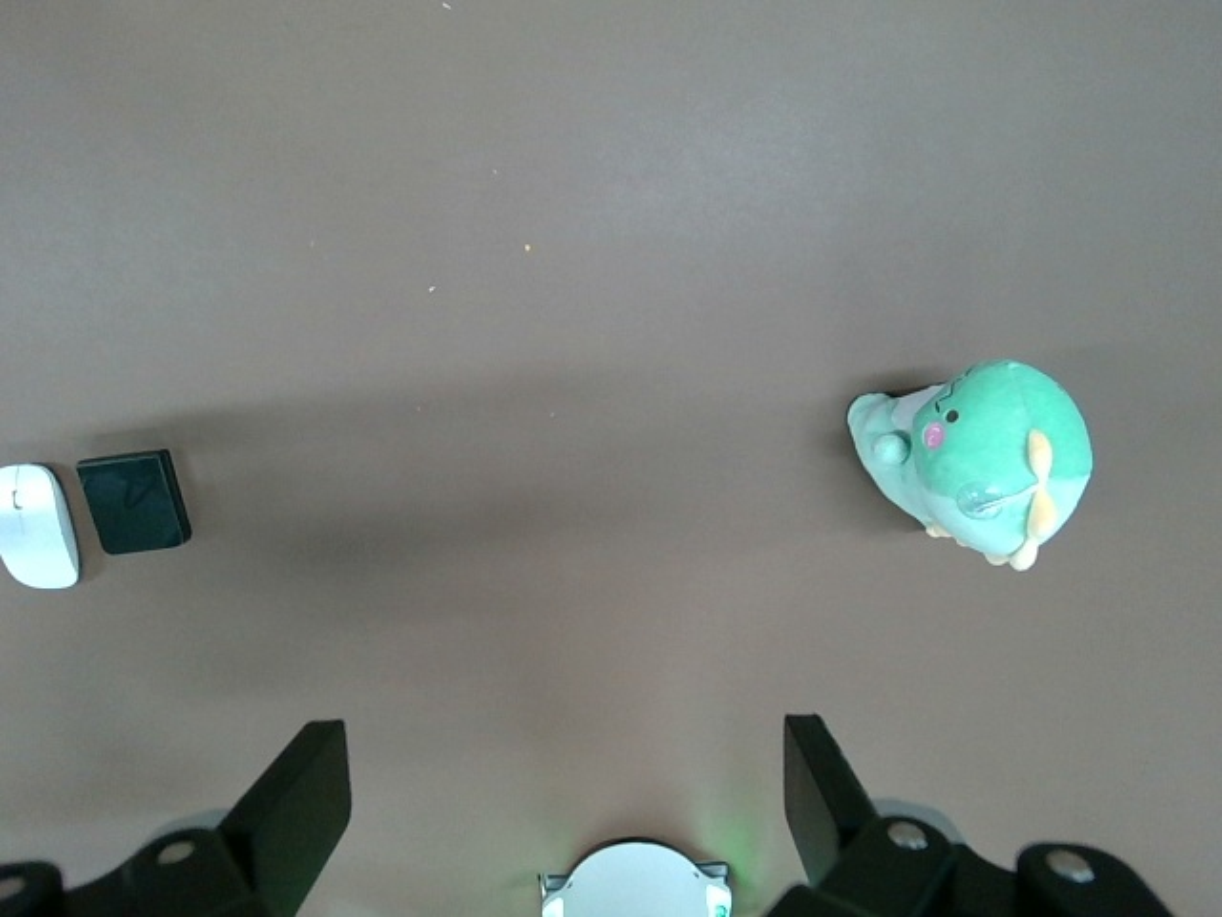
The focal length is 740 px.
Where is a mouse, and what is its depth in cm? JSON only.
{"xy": [41, 554], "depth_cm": 62.4}
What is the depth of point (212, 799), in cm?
71.6
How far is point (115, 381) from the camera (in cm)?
60.8
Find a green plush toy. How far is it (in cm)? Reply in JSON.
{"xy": [982, 453], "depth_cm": 44.4}
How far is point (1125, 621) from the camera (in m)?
0.66
